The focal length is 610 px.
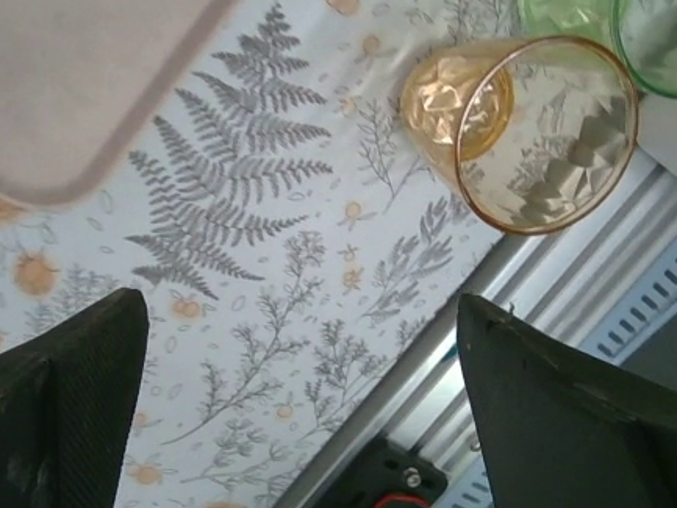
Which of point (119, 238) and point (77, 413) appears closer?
point (77, 413)

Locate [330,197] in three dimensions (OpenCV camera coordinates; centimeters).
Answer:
(-0.5, -3.1, 33.6)

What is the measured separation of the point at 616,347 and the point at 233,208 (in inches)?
11.31

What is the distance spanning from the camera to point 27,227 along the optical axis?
0.977ft

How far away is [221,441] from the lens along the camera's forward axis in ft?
1.253

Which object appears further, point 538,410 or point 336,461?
point 336,461

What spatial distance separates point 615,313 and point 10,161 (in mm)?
382

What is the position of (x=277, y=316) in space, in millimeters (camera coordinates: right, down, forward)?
(-36, 36, 357)

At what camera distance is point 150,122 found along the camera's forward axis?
0.294m

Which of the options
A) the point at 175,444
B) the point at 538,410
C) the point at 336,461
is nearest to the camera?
the point at 538,410

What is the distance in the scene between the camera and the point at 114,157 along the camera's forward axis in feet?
0.971

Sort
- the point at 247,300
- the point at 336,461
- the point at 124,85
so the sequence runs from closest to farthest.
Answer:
1. the point at 124,85
2. the point at 247,300
3. the point at 336,461

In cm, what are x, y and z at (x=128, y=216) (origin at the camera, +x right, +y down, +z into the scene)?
(-10.9, -1.9, 31.0)

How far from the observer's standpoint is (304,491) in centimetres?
41.6

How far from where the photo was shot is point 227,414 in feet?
1.230

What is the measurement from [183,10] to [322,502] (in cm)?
32.1

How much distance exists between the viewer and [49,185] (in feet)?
0.959

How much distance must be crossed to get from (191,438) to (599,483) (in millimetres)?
330

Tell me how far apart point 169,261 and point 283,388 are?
0.110 meters

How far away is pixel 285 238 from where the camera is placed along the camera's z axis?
33.9 cm

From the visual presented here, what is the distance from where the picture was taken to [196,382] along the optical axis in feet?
1.181

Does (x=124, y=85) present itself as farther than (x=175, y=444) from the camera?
No

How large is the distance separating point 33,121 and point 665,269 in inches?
15.59
